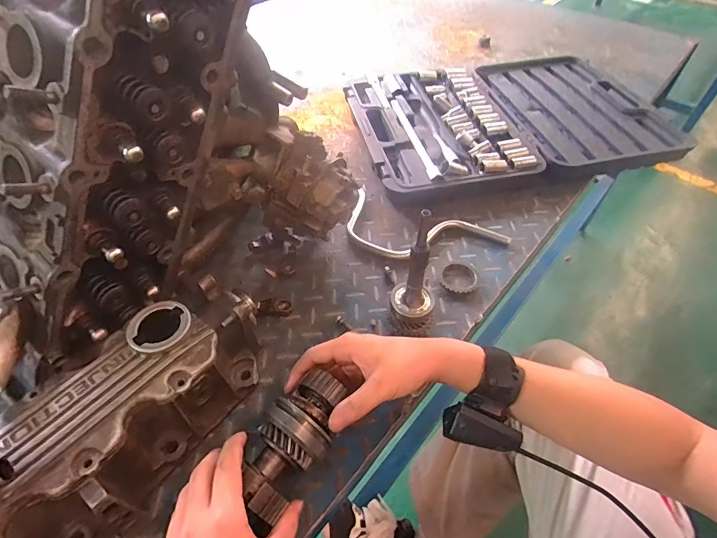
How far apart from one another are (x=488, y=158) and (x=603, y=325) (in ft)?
3.25

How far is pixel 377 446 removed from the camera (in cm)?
40.6

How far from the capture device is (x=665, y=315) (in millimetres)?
1303

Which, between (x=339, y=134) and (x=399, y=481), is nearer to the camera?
(x=339, y=134)

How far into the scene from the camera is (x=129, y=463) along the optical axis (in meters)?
0.34

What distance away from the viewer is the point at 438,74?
864 millimetres

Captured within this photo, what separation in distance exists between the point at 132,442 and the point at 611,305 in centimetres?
147.3

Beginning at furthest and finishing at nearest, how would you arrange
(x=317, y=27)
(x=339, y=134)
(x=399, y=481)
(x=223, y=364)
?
(x=317, y=27), (x=399, y=481), (x=339, y=134), (x=223, y=364)

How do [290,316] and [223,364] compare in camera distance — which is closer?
[223,364]

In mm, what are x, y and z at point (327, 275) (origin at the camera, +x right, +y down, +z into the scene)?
(-43, 9, 554)

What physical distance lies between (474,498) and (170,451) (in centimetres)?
45.0

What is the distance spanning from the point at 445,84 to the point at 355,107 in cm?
20.7

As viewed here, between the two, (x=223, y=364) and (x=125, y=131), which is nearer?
(x=125, y=131)

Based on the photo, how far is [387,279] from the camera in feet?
1.78

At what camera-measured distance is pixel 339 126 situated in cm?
80.6

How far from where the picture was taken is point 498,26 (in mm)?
1281

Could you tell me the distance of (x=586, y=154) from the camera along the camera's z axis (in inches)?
27.53

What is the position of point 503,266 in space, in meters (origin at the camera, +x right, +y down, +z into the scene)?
(0.206, -0.004, 0.566)

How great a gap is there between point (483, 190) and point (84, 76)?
55.1 centimetres

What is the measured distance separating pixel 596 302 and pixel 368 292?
3.858ft

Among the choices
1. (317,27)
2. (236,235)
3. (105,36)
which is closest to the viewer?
(105,36)

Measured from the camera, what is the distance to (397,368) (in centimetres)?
36.5

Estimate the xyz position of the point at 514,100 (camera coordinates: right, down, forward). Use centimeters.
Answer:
(32.8, -35.3, 83.6)
